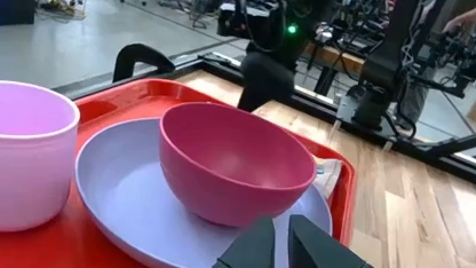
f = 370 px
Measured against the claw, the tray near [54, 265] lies left.
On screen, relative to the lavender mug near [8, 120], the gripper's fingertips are lower.
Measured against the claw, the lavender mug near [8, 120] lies left.
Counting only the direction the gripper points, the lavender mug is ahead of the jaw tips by 19.5 centimetres.
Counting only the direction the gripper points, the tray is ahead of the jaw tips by 13.6 centimetres.
